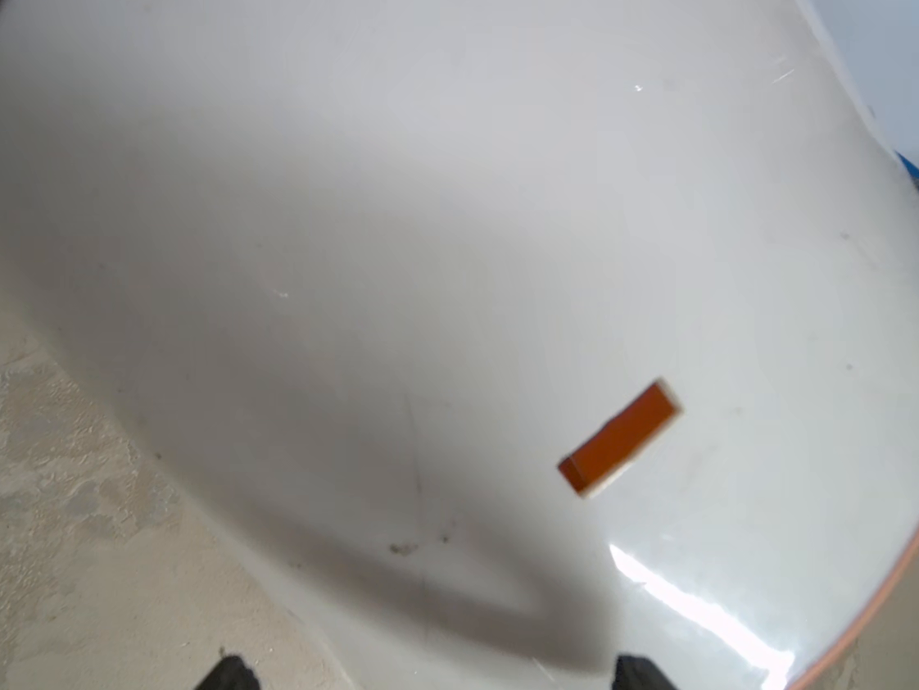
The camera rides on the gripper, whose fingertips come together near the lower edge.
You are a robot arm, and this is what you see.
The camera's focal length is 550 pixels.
- What's the camera's distance to the white shell (m)? Digits only.
= 0.082
- how much do we shift the wrist sideways to center the fingers on the white shell
(Unit: m) Digits only. Use signs: + is left.
= 0.008
- What vertical jog, in the gripper's frame, puts the fingertips in line with the white shell (m)? Digits only. Use signs: + is up.
= 0.076
